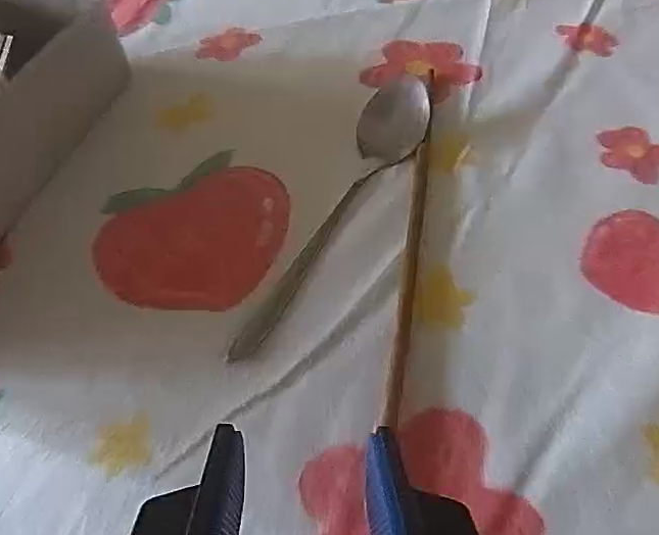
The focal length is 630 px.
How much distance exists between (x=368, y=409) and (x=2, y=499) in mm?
122

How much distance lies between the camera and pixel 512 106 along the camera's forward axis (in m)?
0.270

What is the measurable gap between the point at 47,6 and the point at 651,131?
32.0 cm

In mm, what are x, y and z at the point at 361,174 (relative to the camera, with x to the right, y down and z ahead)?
(13, -37, 250)

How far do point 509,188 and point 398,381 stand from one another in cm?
9.4

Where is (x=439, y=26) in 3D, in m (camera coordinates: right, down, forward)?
(0.060, -0.131, 0.321)

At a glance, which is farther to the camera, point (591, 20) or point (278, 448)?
point (591, 20)

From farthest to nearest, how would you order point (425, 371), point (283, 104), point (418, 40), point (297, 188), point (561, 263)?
point (418, 40) → point (283, 104) → point (297, 188) → point (561, 263) → point (425, 371)

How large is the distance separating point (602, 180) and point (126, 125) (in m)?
0.219

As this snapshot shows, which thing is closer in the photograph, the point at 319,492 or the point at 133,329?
the point at 319,492

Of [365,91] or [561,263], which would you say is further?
[365,91]

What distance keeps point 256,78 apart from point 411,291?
0.152 meters

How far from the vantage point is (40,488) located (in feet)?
0.577

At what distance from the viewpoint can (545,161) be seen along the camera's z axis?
0.806 ft

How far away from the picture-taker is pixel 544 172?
9.53 inches

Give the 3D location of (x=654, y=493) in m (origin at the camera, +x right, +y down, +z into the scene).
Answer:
(0.095, 0.064, 0.157)

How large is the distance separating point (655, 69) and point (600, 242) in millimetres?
134

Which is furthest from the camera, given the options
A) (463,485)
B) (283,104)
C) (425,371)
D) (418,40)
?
(418,40)

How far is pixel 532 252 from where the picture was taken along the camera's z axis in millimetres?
216

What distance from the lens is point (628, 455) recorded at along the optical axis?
165 millimetres

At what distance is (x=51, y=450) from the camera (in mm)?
185

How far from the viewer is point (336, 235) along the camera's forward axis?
0.230m

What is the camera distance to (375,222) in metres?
0.233
